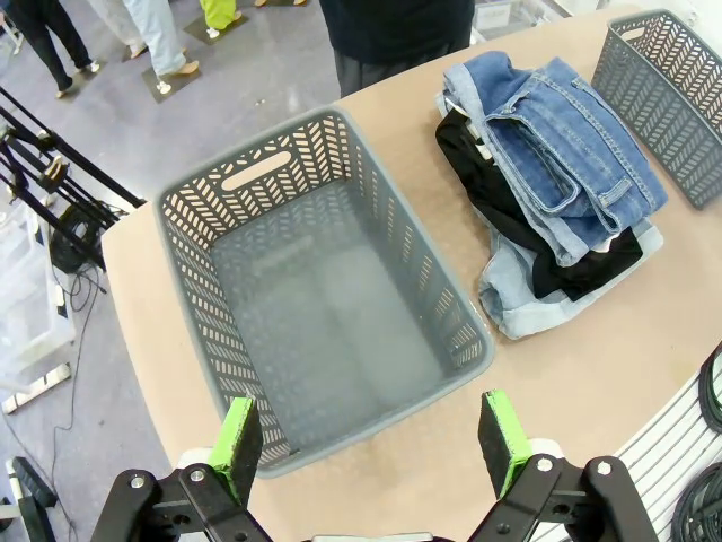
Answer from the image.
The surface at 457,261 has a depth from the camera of 47 cm.
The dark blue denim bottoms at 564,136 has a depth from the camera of 37 cm.
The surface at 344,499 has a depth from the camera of 39 cm.
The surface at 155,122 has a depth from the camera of 179 cm.
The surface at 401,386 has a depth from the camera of 42 cm.
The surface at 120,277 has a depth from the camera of 50 cm.
